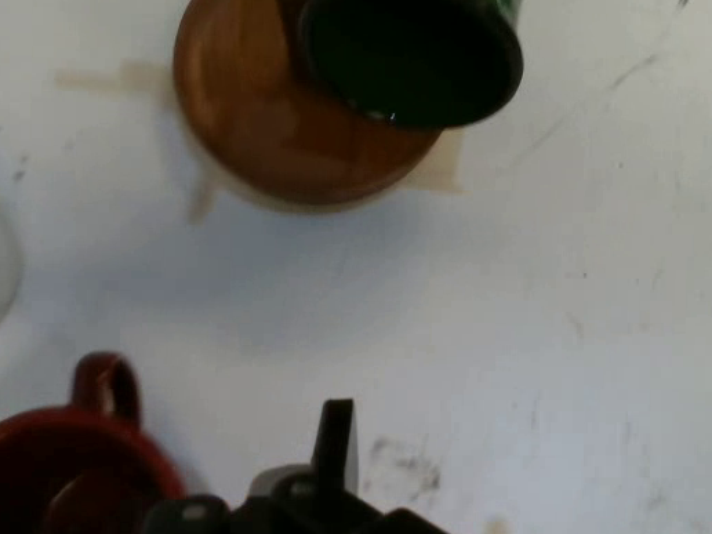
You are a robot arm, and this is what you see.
Give me the range from the camera to the point at (98, 389).
330 millimetres
Give me the range from the camera to the point at (530, 222).
413 millimetres
Give me the range from the camera to the point at (93, 403).
325 millimetres
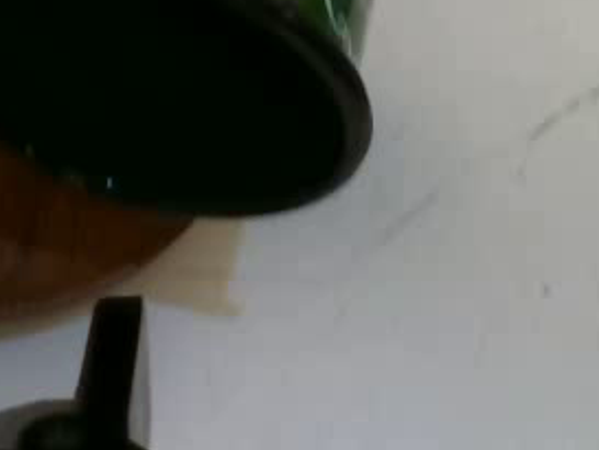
Give me the range from the camera to the point at (238, 189).
288 millimetres
Give me the range from the camera to the point at (538, 225).
364 millimetres
Give me the range from the camera to the point at (163, 415).
334 millimetres
